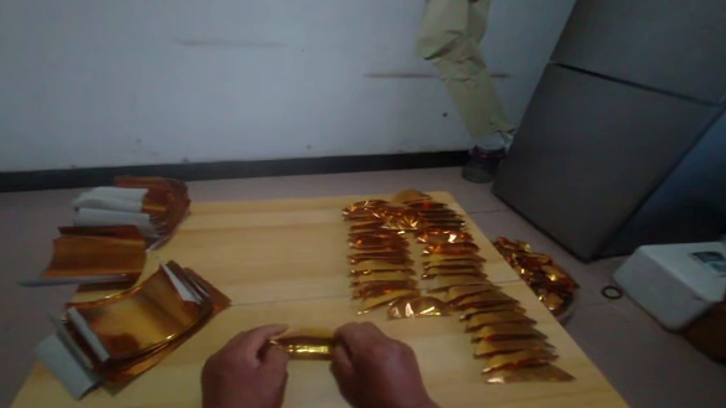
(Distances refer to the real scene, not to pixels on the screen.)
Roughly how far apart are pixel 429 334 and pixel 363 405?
0.136 m

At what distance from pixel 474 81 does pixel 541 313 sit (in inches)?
58.65

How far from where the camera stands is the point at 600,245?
4.295ft

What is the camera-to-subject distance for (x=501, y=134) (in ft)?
6.354

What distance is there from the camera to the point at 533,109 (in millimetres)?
1418

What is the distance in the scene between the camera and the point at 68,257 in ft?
1.793

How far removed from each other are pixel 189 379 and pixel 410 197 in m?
0.510

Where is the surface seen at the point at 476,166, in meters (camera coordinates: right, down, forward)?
(0.547, -0.239, 1.909)

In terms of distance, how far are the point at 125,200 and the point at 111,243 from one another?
8.3cm

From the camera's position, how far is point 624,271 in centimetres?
124.3

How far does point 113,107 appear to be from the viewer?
58.40 inches

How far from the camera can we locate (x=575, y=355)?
0.454 m

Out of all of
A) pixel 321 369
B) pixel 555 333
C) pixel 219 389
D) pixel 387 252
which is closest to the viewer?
pixel 219 389

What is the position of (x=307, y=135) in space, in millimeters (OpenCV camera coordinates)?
(-238, -387, 1659)

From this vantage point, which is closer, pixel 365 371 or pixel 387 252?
pixel 365 371

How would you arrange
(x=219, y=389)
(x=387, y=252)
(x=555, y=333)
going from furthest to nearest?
(x=387, y=252), (x=555, y=333), (x=219, y=389)

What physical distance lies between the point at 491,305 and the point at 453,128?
150.2 cm

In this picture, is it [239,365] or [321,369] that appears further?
[321,369]

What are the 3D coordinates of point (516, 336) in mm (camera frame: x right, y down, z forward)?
(182, 209, 469)

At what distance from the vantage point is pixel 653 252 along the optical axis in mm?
1191

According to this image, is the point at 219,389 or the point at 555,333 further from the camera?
the point at 555,333

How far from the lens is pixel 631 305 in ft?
3.998

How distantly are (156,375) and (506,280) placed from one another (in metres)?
0.462
